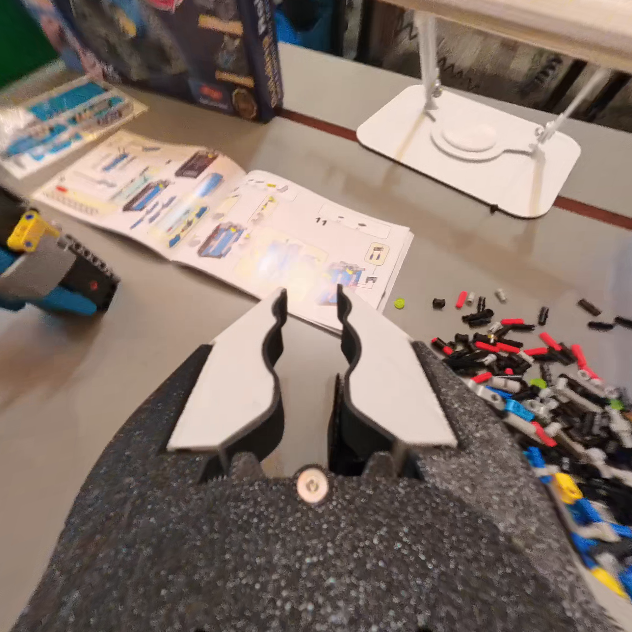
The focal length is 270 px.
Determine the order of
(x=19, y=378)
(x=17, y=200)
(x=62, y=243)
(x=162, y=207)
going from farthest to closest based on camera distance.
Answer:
(x=162, y=207)
(x=19, y=378)
(x=62, y=243)
(x=17, y=200)

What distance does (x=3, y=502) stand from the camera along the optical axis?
0.159 metres

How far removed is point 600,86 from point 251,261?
2.772 metres

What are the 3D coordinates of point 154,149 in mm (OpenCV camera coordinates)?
(-182, -188, 298)

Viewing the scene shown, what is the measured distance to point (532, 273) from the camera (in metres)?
0.235

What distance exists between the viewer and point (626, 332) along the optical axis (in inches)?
8.26

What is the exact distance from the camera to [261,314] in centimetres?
10.9

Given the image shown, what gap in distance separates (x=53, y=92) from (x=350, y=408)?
22.14 inches

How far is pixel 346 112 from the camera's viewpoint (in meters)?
0.343

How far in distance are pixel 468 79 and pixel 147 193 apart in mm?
2317

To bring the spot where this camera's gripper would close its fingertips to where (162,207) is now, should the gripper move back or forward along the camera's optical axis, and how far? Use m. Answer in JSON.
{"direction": "forward", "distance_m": 0.092}

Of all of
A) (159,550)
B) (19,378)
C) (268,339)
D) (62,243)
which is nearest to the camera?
(159,550)

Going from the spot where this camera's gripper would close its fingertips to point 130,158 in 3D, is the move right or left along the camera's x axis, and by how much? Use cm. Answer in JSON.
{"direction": "left", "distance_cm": 20.4}

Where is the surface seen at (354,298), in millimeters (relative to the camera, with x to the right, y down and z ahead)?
(18, -8, 120)

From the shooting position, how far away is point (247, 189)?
260 millimetres

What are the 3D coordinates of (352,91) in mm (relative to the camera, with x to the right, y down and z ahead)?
(50, -310, 366)

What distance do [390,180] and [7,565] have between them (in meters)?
0.404

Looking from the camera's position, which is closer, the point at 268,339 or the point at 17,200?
the point at 268,339

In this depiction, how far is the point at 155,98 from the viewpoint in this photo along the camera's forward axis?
352 millimetres

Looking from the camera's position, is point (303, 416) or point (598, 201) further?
point (598, 201)

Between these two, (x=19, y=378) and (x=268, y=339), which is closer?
(x=268, y=339)

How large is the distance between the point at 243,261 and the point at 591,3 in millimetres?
259

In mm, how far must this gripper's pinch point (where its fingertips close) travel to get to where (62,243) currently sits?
166

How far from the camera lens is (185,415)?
6.9cm

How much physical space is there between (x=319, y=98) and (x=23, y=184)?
0.357 m

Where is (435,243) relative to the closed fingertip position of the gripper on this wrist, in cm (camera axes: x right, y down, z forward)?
(11.4, -5.4, 9.8)

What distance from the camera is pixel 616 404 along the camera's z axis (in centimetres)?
18.1
